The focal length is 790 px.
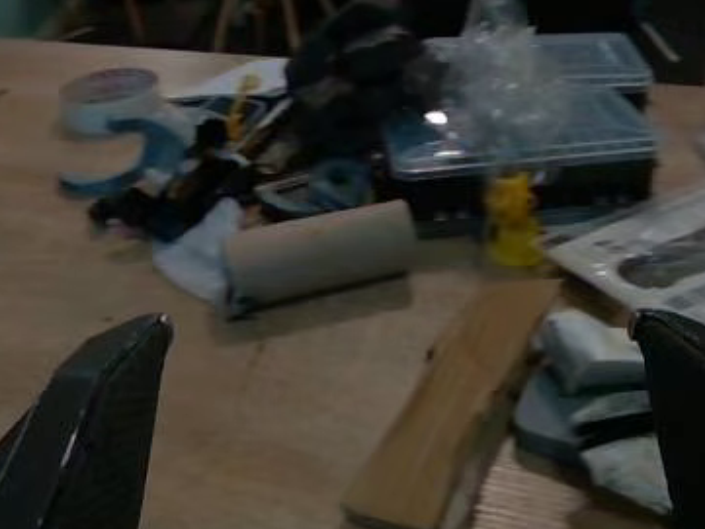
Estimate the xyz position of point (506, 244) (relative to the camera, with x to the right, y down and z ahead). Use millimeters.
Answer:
(83, -11, 428)

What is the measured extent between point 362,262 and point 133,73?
353mm

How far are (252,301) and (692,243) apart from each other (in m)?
0.232

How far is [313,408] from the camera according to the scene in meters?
0.363

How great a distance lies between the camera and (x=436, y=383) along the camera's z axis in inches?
13.58

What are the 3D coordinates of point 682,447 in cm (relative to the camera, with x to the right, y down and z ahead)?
(4.0, 2.2, 9.6)

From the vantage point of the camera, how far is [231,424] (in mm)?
357

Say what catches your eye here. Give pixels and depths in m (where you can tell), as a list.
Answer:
- small wooden block (456, 412): 0.328 m
- clear plastic case (526, 118)
- cardboard tube (317, 252): 0.407 m

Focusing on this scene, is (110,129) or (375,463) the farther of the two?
(110,129)

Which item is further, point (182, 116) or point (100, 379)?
point (182, 116)

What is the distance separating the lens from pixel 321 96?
487 millimetres

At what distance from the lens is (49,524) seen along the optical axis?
70mm

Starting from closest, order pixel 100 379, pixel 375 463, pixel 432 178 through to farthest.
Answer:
1. pixel 100 379
2. pixel 375 463
3. pixel 432 178

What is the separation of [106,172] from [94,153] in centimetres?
4.1

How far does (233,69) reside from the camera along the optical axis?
69.0 centimetres

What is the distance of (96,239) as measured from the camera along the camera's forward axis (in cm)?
49.5

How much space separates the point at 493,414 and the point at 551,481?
0.120 feet

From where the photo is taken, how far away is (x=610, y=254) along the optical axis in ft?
1.340
